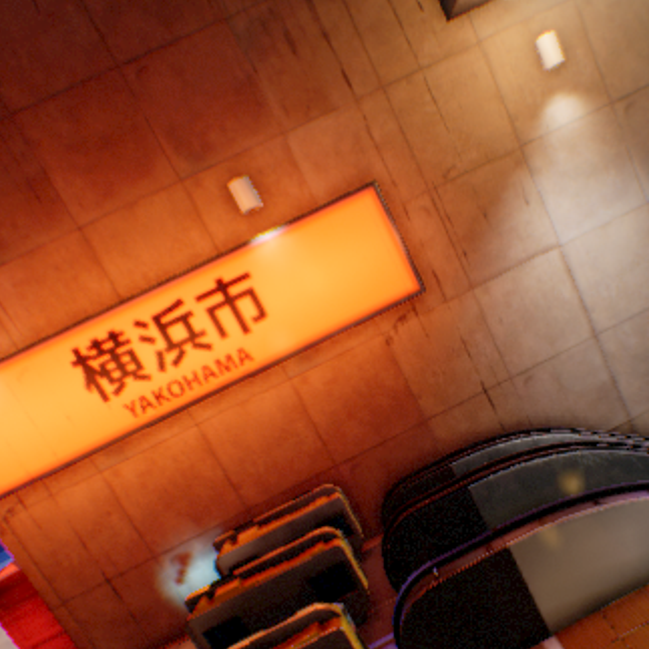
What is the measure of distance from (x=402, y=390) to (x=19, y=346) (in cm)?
529

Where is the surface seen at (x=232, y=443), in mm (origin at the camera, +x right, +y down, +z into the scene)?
(-1306, 1799, 9785)

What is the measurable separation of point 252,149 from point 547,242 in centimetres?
438

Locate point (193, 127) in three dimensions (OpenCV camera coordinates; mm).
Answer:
(-1615, -2529, 9586)

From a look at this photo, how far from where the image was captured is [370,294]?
9426 mm

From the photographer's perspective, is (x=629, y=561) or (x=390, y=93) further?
(x=390, y=93)

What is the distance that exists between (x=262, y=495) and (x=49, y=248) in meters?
4.40

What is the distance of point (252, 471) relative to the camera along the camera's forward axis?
32.1 feet

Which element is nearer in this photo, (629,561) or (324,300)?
(629,561)

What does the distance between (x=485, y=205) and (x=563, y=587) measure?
5.88 meters

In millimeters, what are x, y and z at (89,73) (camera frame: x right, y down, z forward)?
(-2862, -3103, 9596)

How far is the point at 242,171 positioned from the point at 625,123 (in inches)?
220

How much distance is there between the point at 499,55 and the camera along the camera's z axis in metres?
9.42

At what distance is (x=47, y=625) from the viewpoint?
1016 centimetres

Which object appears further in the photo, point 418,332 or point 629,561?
point 418,332

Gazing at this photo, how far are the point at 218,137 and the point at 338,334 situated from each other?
305cm

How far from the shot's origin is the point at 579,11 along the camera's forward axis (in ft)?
30.7

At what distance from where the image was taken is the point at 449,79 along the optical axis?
946 cm

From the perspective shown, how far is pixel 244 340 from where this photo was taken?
9.51 m

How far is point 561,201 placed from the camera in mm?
9475

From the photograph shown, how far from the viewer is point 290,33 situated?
31.2 feet
